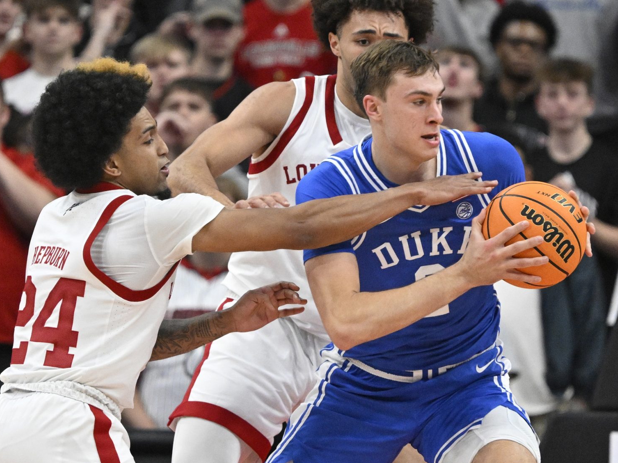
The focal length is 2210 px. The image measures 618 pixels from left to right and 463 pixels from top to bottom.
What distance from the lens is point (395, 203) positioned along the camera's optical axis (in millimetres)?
8275

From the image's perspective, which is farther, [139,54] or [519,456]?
[139,54]

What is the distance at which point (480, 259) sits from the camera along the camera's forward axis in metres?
7.94

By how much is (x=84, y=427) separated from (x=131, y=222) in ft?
2.50

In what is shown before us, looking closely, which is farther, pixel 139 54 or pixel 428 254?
pixel 139 54

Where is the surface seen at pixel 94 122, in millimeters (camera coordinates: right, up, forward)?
(-786, 399, 8088)

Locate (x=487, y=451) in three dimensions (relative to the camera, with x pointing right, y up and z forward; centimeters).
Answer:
(68, -85, 850)

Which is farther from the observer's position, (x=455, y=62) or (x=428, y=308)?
(x=455, y=62)

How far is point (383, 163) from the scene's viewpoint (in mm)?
9016

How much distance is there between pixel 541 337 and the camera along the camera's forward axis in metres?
14.1

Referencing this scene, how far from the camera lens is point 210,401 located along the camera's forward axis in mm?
9978

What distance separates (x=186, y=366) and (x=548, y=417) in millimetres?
2295

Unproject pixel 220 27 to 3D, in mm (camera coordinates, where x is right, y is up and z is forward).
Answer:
(-716, 1641, 17801)

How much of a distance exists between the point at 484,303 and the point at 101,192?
6.20 ft

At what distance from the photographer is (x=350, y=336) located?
8323 mm

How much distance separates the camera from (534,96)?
1696cm

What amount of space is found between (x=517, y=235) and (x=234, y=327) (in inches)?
56.5

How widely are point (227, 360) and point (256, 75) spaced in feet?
26.5

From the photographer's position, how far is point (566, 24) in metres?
18.1

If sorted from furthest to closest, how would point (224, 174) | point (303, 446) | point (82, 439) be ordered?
point (224, 174)
point (303, 446)
point (82, 439)

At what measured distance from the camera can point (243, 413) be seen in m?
10.0

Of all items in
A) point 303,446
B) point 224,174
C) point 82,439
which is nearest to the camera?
point 82,439

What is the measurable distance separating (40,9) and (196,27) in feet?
4.63
